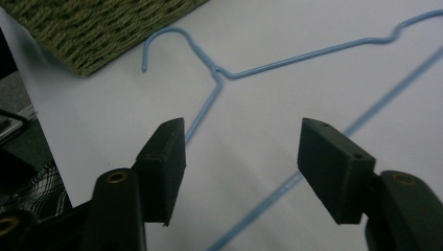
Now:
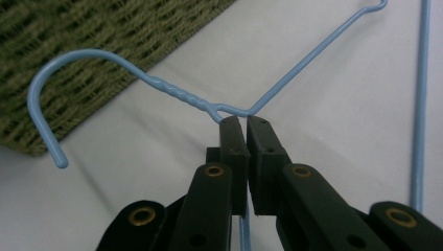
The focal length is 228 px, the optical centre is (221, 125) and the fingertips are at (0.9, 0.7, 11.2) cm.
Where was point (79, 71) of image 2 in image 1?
[122, 15]
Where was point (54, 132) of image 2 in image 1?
[98, 60]
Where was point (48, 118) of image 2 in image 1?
[95, 49]
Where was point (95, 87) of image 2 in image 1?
[130, 30]
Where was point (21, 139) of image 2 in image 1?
[76, 61]
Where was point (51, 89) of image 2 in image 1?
[102, 26]
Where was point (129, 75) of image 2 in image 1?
[156, 26]
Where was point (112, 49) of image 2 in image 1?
[146, 1]
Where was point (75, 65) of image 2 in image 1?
[120, 10]
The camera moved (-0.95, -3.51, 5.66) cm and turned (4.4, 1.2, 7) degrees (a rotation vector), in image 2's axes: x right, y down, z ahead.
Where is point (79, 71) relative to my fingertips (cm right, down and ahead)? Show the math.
In image 1: (122, 15)
Lens distortion: small
Corrected for the turn = (122, 15) rotated by (-4.4, -1.2, -7) degrees = (108, 48)
Parallax in x = 108 - 79 = 29 px
Pixels from centre = 108 - 221 = -113 px
Depth = (focal length * move right - pixels from centre * move ahead) / parallax = (228 * (-0.95) - (-113) * 5.66) / 29 = (-216.6 - (-639.58)) / 29 = 422.98 / 29 = 14.6 cm
Right of the camera = (x - centre x) * depth / focal length = (79 - 221) * 14.6 / 228 = -9.1 cm
Down from the camera = (y - centre y) * depth / focal length = (71 - 125) * 14.6 / 228 = -3.5 cm
From the fingertips = (right, down, depth) - fingertips = (-9.1, -3.5, 14.6) - (0.9, 0.7, 11.2) = (-10.0, -4.2, 3.4) cm
Between the fingers? no
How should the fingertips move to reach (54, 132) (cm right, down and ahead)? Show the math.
In image 1: (98, 60)
Lens distortion: small
Corrected for the turn = (98, 60) rotated by (-4.4, -1.2, -7) degrees = (88, 93)
Parallax in y = 93 - 132 = -39 px
Pixels from centre = 93 - 125 = -32 px
Depth = (focal length * move down - pixels from centre * move ahead) / parallax = (228 * (-3.51) - (-32) * 5.66) / (-39) = (-800.28 - (-181.12)) / (-39) = -619.16 / (-39) = 15.9 cm
Right of the camera = (x - centre x) * depth / focal length = (54 - 221) * 15.9 / 228 = -11.6 cm
Down from the camera = (y - centre y) * depth / focal length = (132 - 125) * 15.9 / 228 = 0.5 cm
From the fingertips = (right, down, depth) - fingertips = (-11.6, 0.5, 15.9) - (0.9, 0.7, 11.2) = (-12.5, -0.2, 4.7) cm
Between the fingers? no
